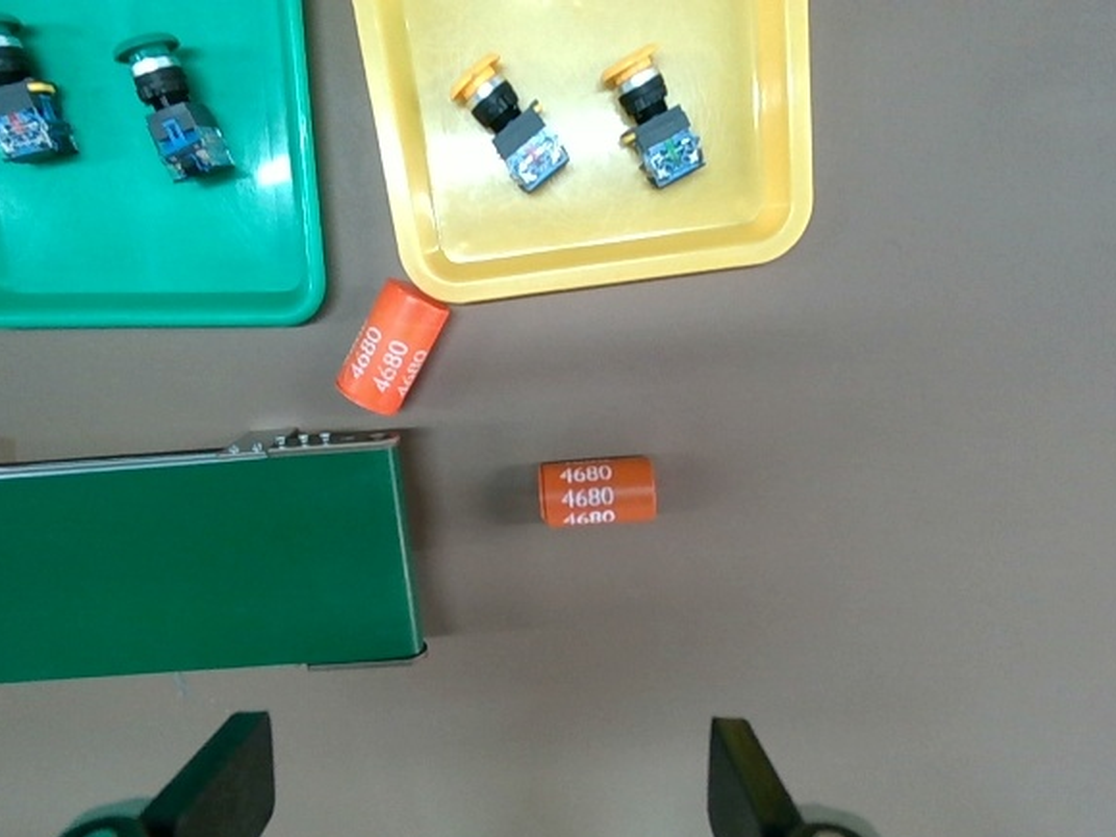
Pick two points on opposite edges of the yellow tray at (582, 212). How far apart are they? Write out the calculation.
True span: about 26.9 cm
Opposite edges: (381, 152), (811, 152)
Apparent span = 811 - 381 = 430 px
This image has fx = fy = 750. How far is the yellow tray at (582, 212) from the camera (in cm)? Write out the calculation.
Depth = focal length * true span / apparent span = 750 * 26.9 / 430 = 46.9 cm
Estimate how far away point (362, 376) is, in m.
0.498
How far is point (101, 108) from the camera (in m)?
0.474
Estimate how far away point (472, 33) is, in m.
0.463
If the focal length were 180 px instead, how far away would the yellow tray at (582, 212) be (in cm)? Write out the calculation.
Depth = focal length * true span / apparent span = 180 * 26.9 / 430 = 11.3 cm
